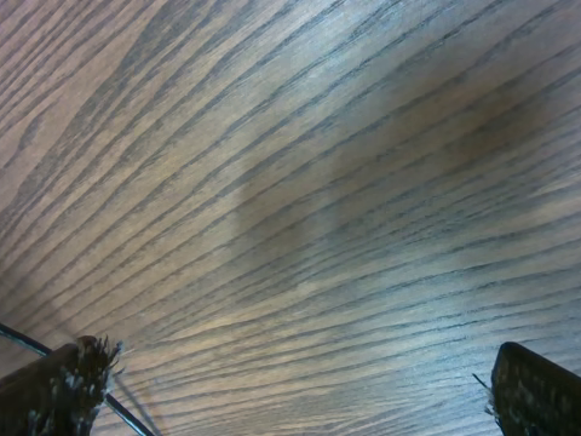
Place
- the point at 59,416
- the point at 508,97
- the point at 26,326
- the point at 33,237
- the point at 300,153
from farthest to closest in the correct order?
the point at 26,326 > the point at 33,237 > the point at 300,153 > the point at 508,97 > the point at 59,416

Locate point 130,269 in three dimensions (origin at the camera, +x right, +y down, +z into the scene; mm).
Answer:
(-77, 25, 193)

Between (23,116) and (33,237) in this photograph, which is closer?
(23,116)

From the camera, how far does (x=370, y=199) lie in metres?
0.145

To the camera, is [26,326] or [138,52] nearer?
[138,52]

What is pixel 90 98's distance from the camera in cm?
16.6

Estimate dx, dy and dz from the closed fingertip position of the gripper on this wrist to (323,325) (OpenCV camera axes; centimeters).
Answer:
(1.1, 1.2, 7.6)

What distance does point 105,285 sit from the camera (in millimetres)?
202

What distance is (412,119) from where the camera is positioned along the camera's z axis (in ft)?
0.429

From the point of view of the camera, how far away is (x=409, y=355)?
0.164 m

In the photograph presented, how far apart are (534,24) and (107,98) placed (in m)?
0.156

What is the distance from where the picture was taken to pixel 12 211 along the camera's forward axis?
0.666ft

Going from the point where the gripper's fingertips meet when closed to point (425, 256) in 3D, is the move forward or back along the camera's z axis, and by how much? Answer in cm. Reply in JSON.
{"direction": "forward", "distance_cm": 5.2}

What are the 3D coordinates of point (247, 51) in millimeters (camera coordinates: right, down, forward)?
(-15, -59, 140)

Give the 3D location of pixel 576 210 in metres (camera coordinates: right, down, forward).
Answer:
(0.095, -0.003, 0.125)

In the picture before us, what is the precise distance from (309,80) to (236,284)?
93 millimetres

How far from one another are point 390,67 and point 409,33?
0.011 metres

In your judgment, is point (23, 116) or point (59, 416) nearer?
point (59, 416)

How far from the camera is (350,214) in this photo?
15.0 cm

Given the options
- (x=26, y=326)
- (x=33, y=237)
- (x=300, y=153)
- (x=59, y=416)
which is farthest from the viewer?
(x=26, y=326)

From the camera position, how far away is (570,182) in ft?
0.404

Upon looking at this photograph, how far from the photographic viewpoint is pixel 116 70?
0.516 ft

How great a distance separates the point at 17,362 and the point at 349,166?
9.62 inches

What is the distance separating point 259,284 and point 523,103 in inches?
4.76

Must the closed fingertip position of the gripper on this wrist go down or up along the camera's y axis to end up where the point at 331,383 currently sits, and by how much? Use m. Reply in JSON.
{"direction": "down", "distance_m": 0.042}

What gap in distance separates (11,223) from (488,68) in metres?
0.228

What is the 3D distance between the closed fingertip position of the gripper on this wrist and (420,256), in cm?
7.2
